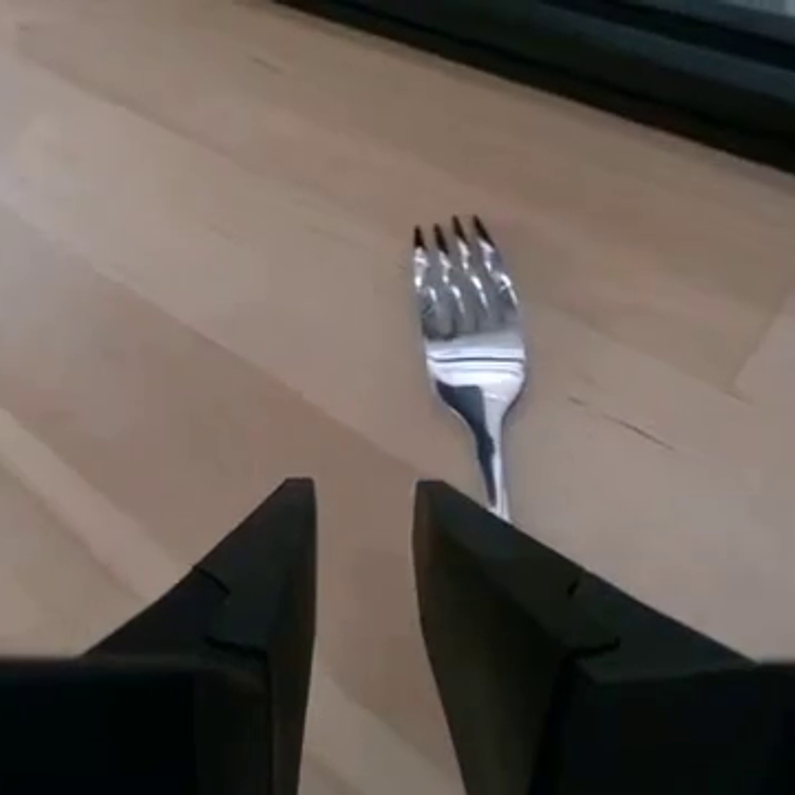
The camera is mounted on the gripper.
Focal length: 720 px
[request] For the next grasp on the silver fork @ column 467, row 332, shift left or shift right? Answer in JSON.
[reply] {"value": "right"}
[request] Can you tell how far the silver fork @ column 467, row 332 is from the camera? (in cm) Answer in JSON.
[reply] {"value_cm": 16.9}
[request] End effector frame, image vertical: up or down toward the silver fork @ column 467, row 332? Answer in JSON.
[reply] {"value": "up"}
